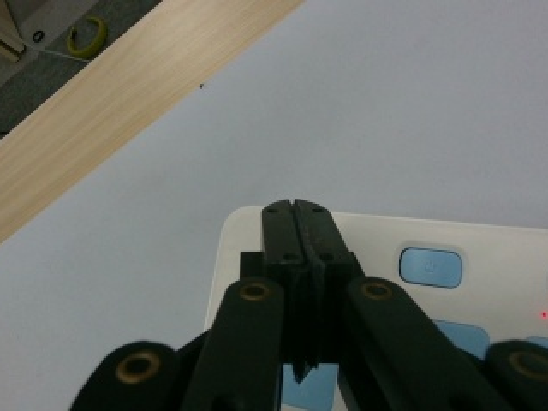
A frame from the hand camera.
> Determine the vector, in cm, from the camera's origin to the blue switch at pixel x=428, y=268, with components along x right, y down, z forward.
(5.2, 2.0, 11.6)
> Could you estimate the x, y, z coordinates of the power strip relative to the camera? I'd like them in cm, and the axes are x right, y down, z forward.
(7.2, 2.0, 11.0)
